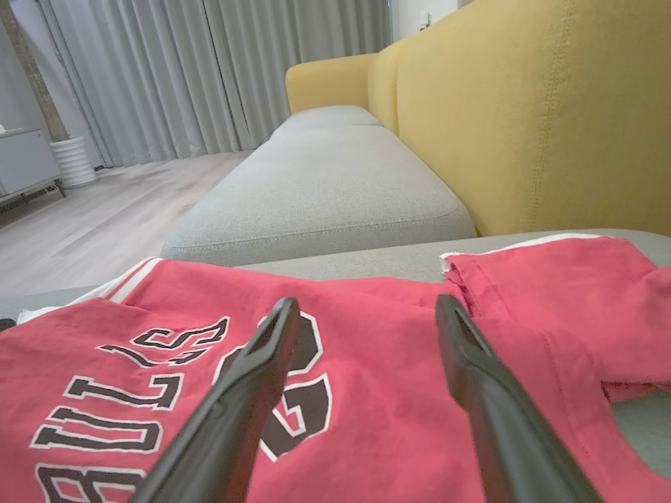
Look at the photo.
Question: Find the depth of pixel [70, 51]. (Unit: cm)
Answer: 318.5 cm

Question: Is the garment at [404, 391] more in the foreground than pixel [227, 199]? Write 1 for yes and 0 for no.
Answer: 1

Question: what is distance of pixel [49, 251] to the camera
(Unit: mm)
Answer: 1643 mm

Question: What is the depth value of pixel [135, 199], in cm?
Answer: 230.7 cm

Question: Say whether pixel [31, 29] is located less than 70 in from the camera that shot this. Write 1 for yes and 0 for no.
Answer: 0

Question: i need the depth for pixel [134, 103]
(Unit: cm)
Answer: 336.2 cm

